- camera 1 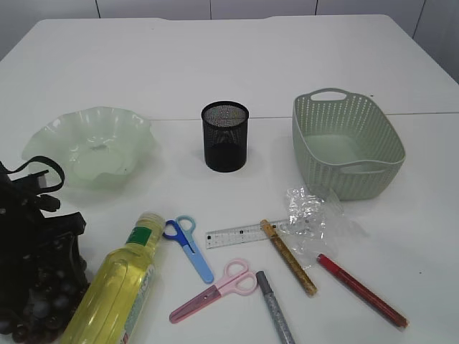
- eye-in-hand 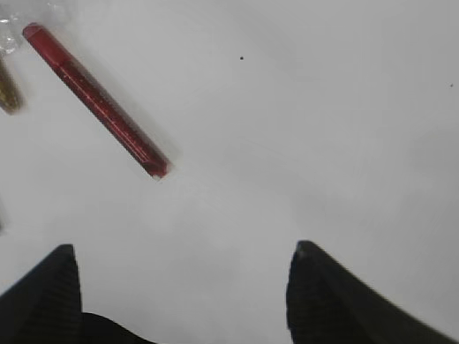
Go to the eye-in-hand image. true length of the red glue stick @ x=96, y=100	13.0 cm
